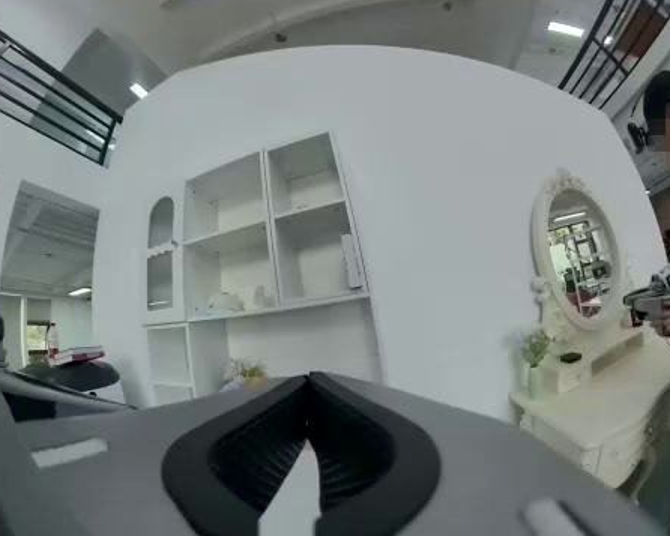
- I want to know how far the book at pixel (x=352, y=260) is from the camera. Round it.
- 77 centimeters
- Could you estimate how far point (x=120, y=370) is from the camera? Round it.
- 114 centimeters
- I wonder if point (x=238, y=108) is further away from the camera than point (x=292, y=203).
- Yes
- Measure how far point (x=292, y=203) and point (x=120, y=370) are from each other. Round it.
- 169 centimeters
